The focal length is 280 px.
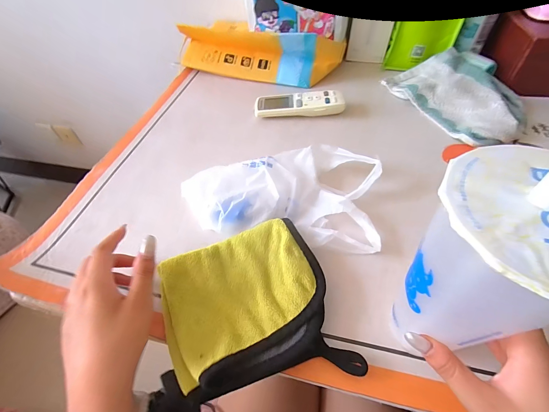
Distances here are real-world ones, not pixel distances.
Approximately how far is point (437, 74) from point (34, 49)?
1629 mm

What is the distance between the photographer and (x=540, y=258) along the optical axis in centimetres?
10.8

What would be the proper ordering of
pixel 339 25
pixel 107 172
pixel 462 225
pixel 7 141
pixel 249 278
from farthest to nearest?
pixel 7 141, pixel 339 25, pixel 107 172, pixel 249 278, pixel 462 225

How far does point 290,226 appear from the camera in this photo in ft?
1.00

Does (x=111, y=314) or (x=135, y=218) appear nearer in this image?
(x=111, y=314)

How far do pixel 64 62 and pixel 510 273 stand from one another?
5.800ft

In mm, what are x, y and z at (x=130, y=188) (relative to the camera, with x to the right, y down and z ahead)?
(-200, -24, 383)

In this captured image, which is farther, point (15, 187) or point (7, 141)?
point (15, 187)

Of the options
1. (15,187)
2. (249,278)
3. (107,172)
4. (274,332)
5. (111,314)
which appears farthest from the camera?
(15,187)

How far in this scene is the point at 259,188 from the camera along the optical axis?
343mm

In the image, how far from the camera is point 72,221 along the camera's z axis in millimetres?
352

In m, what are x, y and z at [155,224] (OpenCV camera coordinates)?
(-0.147, 0.022, 0.343)

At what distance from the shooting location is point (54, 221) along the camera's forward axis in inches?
13.93

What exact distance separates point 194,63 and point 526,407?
2.153 feet

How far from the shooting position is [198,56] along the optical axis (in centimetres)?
56.4

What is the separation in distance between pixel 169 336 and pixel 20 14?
5.516 feet

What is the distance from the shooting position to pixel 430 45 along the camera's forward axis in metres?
0.52

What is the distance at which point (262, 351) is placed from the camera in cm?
23.3

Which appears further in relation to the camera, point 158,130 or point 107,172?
point 158,130

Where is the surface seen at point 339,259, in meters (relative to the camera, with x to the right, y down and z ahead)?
(0.073, 0.059, 0.307)

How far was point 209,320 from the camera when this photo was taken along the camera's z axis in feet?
0.84

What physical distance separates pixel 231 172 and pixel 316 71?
1.023ft

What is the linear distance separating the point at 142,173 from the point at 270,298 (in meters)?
0.27
